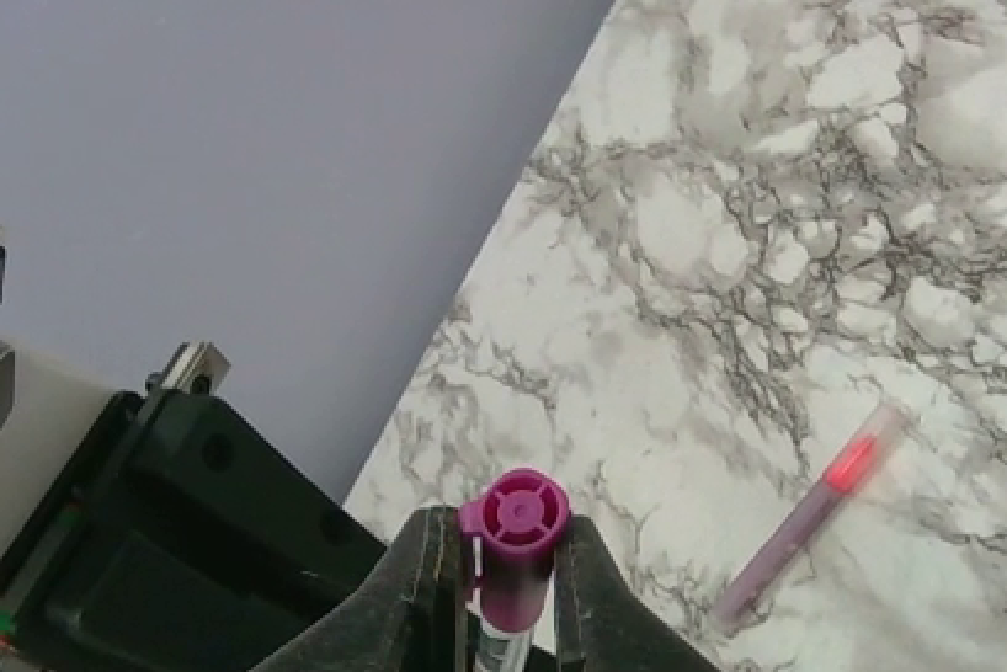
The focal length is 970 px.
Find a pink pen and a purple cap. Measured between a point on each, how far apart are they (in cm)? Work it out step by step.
Pink pen: at (877, 434), depth: about 38.4 cm
Purple cap: at (518, 520), depth: about 13.0 cm
Difference in the image plane: about 13.5 cm
Depth difference = 38.4 - 13.0 = 25.4 cm
Total distance = sqrt(difference in the image plane^2 + depth difference^2) = sqrt(13.5^2 + 25.4^2) = 28.8 cm
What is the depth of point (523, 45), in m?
0.709
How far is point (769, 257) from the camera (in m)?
0.473
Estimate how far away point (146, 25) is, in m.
0.603
